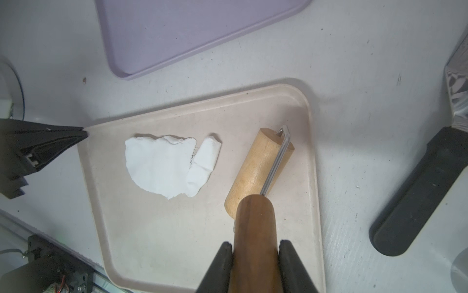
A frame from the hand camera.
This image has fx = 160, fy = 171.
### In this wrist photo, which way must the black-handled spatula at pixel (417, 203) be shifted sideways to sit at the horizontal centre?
left

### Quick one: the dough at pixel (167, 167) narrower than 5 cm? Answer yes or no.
no

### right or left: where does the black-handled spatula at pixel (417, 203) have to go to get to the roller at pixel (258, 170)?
left

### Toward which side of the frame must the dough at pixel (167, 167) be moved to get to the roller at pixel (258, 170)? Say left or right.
right

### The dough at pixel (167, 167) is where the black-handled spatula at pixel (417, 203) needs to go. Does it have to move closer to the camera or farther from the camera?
farther

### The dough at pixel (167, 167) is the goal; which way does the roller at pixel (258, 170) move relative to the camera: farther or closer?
farther

